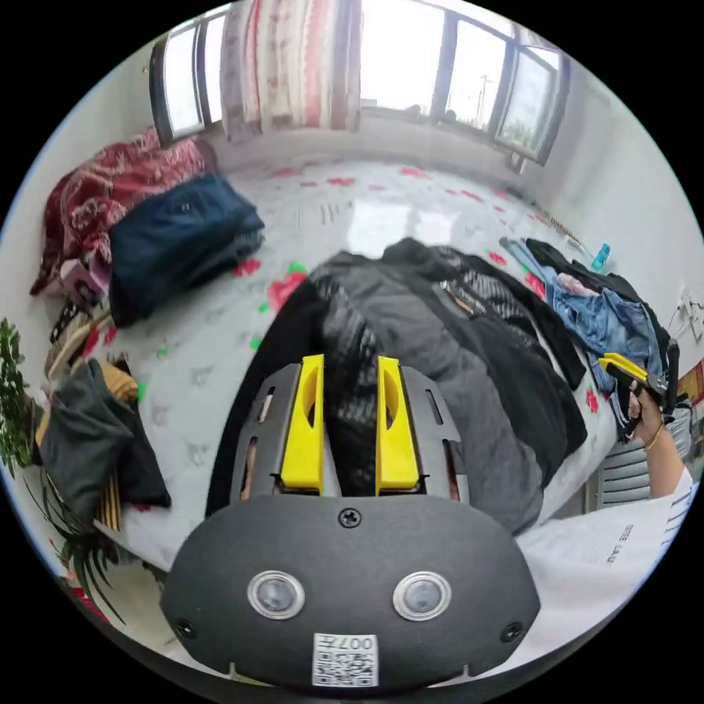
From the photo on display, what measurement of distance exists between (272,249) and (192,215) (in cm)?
20.8

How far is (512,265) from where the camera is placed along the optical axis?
489 millimetres

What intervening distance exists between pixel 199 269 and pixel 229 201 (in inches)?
6.49

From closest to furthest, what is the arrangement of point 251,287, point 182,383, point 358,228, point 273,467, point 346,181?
point 273,467 → point 182,383 → point 251,287 → point 358,228 → point 346,181

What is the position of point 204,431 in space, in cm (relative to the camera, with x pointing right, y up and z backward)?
(-22.2, -10.9, -24.7)

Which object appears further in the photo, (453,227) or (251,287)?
(453,227)

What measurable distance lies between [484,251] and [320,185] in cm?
67.2

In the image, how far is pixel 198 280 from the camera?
1.207 feet

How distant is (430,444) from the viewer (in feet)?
0.228

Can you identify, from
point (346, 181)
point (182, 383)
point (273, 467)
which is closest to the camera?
point (273, 467)

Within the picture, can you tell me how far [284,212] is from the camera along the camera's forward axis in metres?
0.541

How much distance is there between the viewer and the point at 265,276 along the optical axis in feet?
1.292

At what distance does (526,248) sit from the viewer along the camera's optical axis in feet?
1.788

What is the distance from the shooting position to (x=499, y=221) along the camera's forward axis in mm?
657

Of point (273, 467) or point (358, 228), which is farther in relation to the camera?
point (358, 228)

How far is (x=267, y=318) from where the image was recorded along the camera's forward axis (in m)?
0.343

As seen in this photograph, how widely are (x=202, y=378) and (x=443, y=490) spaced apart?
1.174ft

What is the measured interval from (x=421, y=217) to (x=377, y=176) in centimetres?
46.7

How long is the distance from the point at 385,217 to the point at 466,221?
0.332 metres

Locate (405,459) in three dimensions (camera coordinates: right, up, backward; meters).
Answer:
(0.018, -0.035, -0.065)

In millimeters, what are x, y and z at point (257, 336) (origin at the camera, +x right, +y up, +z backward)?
(-163, 36, -326)

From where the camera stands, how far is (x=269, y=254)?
1.414 ft

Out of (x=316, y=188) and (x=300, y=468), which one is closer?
(x=300, y=468)
